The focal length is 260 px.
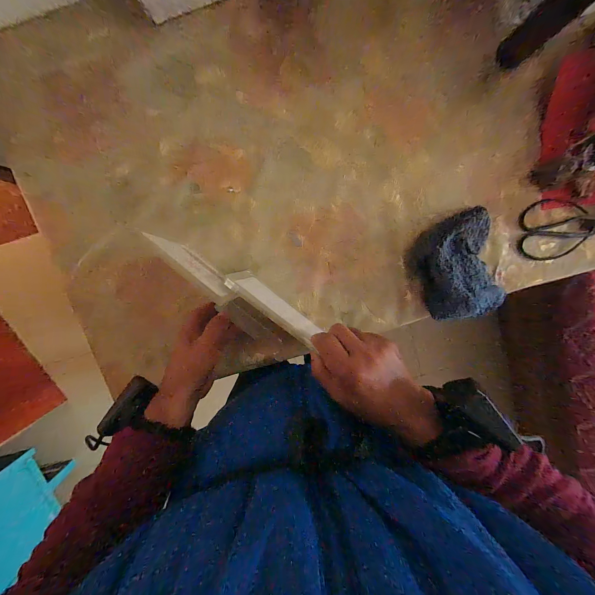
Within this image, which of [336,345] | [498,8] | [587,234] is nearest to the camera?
[336,345]

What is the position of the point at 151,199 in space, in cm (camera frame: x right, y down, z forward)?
(-23.0, -15.5, 40.8)

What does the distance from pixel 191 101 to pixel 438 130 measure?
0.381m

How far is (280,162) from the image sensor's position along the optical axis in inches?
15.81

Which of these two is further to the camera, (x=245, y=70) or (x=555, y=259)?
(x=555, y=259)

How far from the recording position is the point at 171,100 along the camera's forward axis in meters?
0.387

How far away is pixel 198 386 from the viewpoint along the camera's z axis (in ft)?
1.100

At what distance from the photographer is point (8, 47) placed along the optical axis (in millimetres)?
366

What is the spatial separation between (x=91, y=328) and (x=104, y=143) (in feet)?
0.976

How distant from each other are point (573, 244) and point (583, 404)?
0.875m

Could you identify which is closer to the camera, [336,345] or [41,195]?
[336,345]

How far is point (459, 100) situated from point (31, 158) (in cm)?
65.1

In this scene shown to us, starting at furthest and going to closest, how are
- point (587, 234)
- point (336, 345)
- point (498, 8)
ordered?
point (587, 234)
point (498, 8)
point (336, 345)

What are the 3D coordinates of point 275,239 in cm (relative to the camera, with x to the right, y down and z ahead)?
(-3.7, -9.5, 42.1)

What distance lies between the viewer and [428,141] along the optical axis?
1.330ft

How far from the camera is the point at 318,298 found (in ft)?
1.433

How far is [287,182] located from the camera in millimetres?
405

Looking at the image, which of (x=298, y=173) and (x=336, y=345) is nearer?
(x=336, y=345)

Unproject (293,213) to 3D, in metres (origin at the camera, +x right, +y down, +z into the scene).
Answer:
(-0.006, -0.135, 0.414)

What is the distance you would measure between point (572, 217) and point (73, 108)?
0.781m

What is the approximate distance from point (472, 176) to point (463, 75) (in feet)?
0.474

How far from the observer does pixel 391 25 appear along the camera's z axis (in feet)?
1.246

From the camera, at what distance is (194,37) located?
0.371 m
